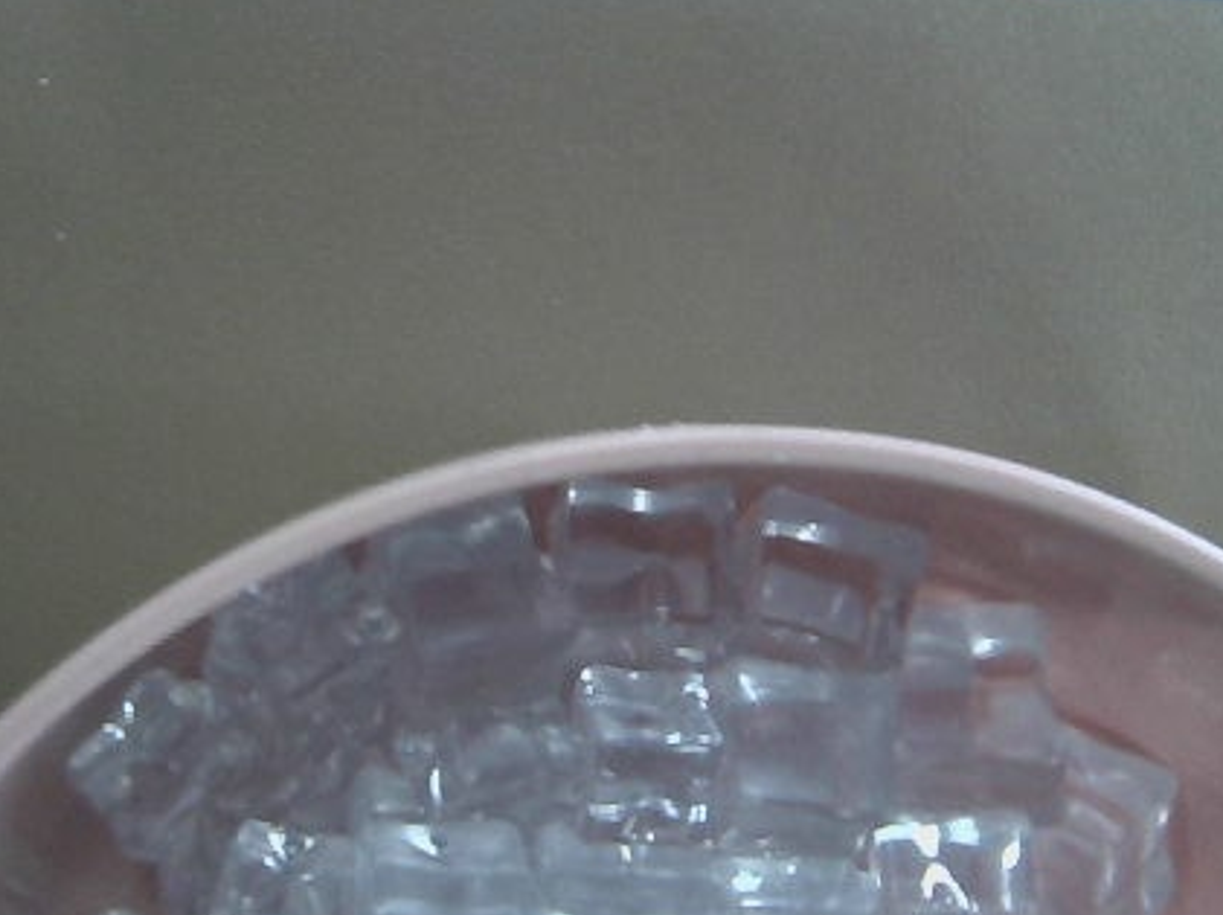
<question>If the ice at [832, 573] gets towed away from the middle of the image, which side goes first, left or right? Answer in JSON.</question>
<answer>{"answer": "right"}</answer>
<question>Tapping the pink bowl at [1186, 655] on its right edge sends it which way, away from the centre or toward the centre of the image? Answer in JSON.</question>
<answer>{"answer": "toward the centre"}</answer>
